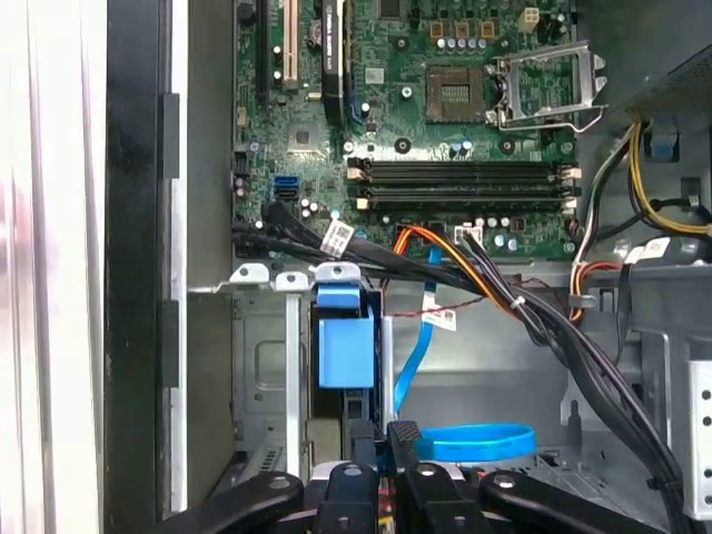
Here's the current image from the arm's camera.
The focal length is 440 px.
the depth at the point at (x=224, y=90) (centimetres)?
29.4 centimetres.

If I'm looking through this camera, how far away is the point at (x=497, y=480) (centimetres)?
I'd say 10.9 centimetres.

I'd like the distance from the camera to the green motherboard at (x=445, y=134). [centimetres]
Around 31.8 centimetres.

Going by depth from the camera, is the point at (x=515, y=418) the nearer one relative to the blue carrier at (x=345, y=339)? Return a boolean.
False

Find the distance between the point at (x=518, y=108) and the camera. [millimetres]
I'd say 311 millimetres.

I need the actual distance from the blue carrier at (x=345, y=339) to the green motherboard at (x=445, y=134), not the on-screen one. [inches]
They're about 8.1 inches apart.

